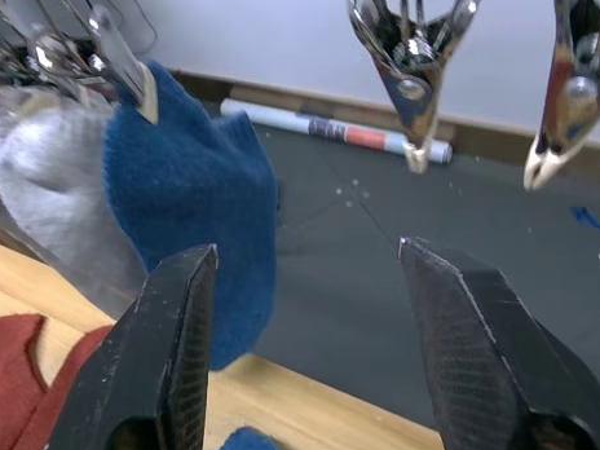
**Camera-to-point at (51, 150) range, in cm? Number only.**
18.2

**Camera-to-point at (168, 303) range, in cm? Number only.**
7.3

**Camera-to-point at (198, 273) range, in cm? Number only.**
8.3

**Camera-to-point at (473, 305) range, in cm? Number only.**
7.3

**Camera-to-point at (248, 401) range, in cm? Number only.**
30.9

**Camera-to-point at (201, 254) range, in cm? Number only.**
9.0

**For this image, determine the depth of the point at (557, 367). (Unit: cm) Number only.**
6.5

